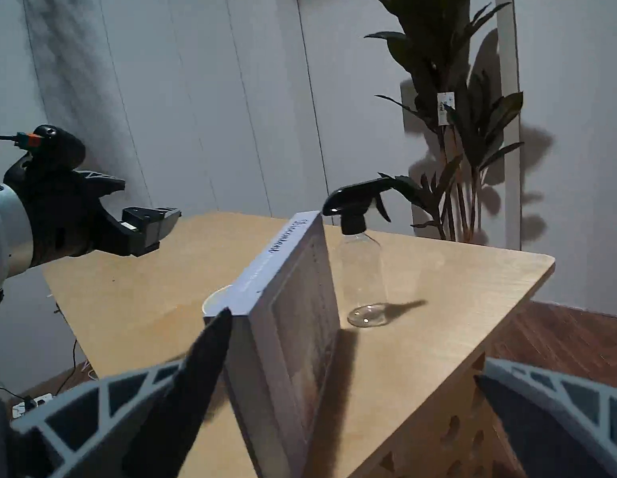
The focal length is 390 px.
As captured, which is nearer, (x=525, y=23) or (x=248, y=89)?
(x=525, y=23)

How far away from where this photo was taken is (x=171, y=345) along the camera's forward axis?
55.2 cm

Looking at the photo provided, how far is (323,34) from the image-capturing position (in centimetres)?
227.4

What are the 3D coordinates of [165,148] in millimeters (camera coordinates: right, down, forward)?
(-851, -536, 2328)

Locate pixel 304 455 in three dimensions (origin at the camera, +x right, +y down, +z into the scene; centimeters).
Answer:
(-0.6, 17.8, 30.7)

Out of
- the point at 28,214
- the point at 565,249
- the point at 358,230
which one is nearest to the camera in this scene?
the point at 28,214

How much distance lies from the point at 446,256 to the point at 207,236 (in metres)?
0.70

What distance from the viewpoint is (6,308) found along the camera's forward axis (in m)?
1.83

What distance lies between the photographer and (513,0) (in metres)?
1.47

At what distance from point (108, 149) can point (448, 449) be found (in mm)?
2172

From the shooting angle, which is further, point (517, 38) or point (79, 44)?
point (79, 44)

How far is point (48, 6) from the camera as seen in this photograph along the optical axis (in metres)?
1.80

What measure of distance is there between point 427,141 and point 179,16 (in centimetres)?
166.3

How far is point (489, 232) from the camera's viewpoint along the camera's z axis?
169.1 centimetres

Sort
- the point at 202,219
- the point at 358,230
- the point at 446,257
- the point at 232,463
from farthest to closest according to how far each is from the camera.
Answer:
the point at 202,219
the point at 446,257
the point at 358,230
the point at 232,463

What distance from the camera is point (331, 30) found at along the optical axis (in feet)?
7.26

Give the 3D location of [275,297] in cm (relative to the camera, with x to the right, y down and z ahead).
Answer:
(-2.5, 4.2, 28.3)

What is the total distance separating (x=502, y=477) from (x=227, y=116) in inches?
95.85

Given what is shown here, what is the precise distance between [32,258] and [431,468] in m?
0.58

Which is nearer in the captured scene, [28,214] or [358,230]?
[28,214]

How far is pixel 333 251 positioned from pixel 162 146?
1.86 metres

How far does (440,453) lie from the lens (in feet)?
1.82

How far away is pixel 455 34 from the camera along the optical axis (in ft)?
4.71
